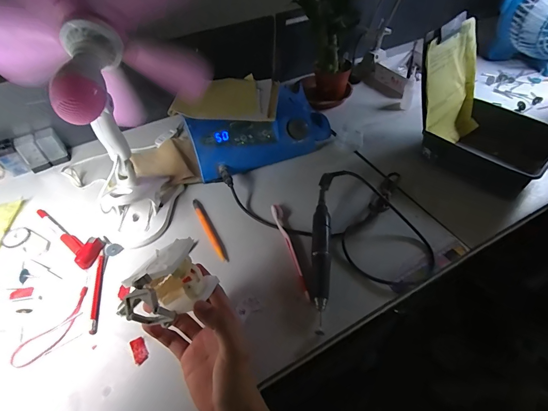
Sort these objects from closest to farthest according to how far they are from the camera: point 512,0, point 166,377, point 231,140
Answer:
point 166,377, point 231,140, point 512,0

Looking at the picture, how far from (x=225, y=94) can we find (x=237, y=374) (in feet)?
1.559

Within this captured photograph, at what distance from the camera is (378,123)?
67.9 centimetres

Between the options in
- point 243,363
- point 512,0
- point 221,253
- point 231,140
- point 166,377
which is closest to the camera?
point 243,363

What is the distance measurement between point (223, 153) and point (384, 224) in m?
0.282

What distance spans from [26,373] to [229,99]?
48.8 centimetres

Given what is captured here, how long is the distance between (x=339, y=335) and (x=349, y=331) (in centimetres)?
1.5

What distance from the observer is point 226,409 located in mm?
302

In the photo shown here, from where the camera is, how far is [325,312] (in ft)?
1.304

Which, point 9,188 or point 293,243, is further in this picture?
point 9,188

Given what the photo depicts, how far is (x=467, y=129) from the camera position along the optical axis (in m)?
0.622

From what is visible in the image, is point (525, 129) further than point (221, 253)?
Yes

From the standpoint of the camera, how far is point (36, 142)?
557mm

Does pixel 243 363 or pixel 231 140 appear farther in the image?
pixel 231 140

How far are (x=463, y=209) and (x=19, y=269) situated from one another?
64.8 centimetres

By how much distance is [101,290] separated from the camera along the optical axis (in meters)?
0.429

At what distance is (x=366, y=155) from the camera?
1.987 feet

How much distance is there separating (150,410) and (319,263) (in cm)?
25.7

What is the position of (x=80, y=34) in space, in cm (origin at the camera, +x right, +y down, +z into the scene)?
(-21.9, -19.4, 36.8)

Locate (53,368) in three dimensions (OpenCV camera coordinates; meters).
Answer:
(-0.253, 0.187, 0.374)

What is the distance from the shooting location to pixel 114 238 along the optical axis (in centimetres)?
48.2

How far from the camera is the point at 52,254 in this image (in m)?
0.471

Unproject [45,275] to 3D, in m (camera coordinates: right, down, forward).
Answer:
(-0.317, 0.098, 0.451)
